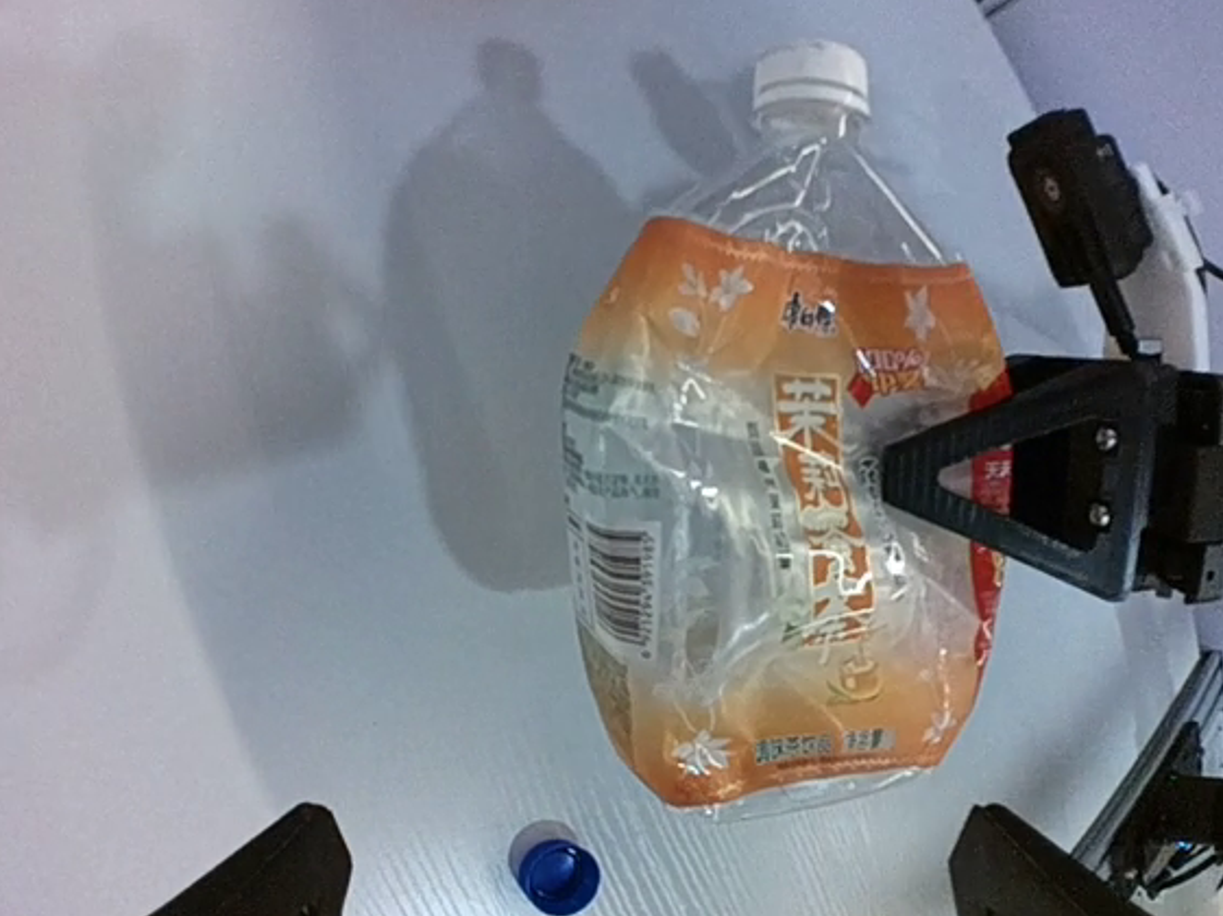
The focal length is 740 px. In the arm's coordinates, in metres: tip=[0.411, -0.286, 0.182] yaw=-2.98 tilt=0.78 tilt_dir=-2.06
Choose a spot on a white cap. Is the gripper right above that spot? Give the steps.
White cap: pixel (814, 70)
Going straight down, the gripper lands at: (388, 689)
Error right in the image ≈ 0.071 m
Error up in the image ≈ 0.177 m
Image right, in the arm's axes = (cos(yaw), sin(yaw)) = (cos(-2.98), sin(-2.98)) = (-0.987, -0.161)
Image up, in the arm's axes = (-sin(yaw), cos(yaw)) = (0.161, -0.987)
Move = error right · image right + error up · image up = 0.071 · (-0.987, -0.161) + 0.177 · (0.161, -0.987) = (-0.042, -0.186) m
Goal = tip + move = (0.411, -0.286) + (-0.042, -0.186) = (0.369, -0.472) m
Length of the move = √((-0.042)² + (-0.186)²) = 0.191 m
Lined up (within 0.02 m)? 0.191 ≥ 0.02, so no
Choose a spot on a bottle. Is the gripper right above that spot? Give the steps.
Bottle: pixel (785, 640)
Going straight down, the gripper lands at: (388, 689)
Error right in the image ≈ 0.065 m
Error up in the image ≈ 0.026 m
Image right, in the arm's axes = (cos(yaw), sin(yaw)) = (cos(-2.98), sin(-2.98)) = (-0.987, -0.161)
Image up, in the arm's axes = (-sin(yaw), cos(yaw)) = (0.161, -0.987)
Move = error right · image right + error up · image up = 0.065 · (-0.987, -0.161) + 0.026 · (0.161, -0.987) = (-0.060, -0.036) m
Goal = tip + move = (0.411, -0.286) + (-0.060, -0.036) = (0.351, -0.322) m
Length of the move = √((-0.060)² + (-0.036)²) = 0.070 m
Lined up (within 0.02 m)? 0.070 ≥ 0.02, so no
